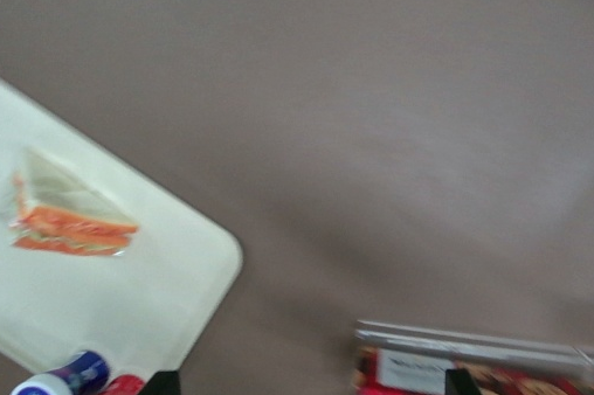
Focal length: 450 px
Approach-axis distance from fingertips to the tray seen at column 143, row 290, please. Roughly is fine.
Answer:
338 millimeters
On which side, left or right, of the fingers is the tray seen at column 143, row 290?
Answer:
left
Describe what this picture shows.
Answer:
A slightly blurry view of a grey-brown surface with a wrapped sandwich on a pale tray at the left, a blue and white item near the bottom left, and a red package at the bottom right.
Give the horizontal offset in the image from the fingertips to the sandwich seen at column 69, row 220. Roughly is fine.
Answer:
left 254 millimeters
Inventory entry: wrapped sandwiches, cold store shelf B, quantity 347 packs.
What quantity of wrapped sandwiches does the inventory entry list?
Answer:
The entry lists 347 packs of wrapped sandwiches.
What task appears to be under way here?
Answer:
Handling or sorting packaged food
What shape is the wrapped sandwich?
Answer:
A triangular wedge
